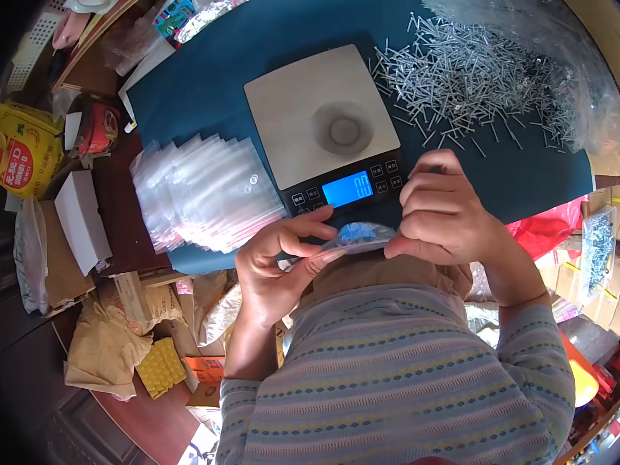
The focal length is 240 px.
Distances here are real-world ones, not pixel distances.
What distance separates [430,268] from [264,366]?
279 millimetres

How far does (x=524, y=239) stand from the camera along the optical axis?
20.12 inches

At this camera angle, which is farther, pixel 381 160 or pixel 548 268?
pixel 548 268

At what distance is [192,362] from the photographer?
978mm

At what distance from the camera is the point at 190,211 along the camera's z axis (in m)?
0.332

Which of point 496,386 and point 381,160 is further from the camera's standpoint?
point 381,160

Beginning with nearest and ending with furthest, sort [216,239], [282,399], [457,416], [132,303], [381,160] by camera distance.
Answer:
[457,416], [282,399], [381,160], [216,239], [132,303]

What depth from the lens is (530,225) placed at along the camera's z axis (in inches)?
20.18

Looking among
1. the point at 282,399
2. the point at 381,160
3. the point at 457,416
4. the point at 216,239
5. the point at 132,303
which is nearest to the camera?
the point at 457,416

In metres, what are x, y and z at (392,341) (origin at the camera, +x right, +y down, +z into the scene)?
(0.082, 0.112, 0.214)

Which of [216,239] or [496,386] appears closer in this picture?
[496,386]

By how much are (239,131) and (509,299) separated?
1.460 feet

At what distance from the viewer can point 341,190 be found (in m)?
0.299

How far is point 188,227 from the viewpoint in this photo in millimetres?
341

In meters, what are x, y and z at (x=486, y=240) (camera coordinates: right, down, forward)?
(0.152, 0.007, 0.165)

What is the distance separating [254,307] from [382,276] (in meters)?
0.196

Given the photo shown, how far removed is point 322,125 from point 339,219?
4.96 inches

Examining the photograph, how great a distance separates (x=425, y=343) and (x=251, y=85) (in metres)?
0.369

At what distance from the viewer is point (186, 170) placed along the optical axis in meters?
0.325

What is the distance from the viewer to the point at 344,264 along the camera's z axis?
1.209 feet

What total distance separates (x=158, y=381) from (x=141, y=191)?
3.480ft

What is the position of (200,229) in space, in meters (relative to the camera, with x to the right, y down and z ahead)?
(-0.166, -0.004, 0.335)

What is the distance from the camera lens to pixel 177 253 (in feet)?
1.209
